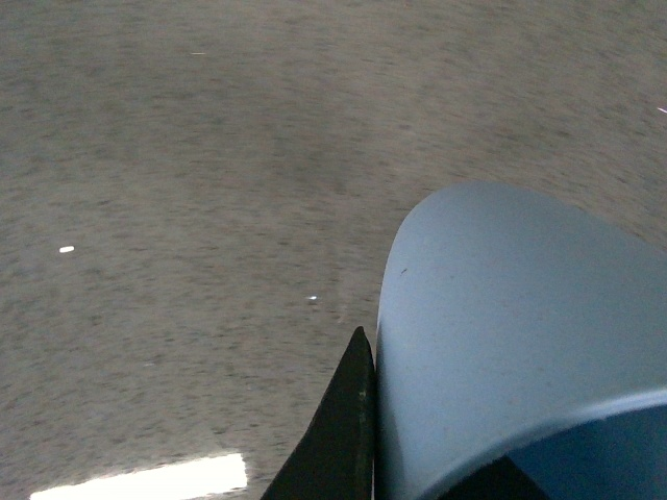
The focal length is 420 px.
The spot at (x=22, y=350) appears at a camera distance of 9.6 inches.
The distance of the spot at (x=277, y=274) from the spot at (x=661, y=129) is about 10.4 inches.
The distance from the camera to the spot at (x=277, y=274) is 9.9 inches.
The spot at (x=326, y=307) has a depth from the camera of 10.0 inches.
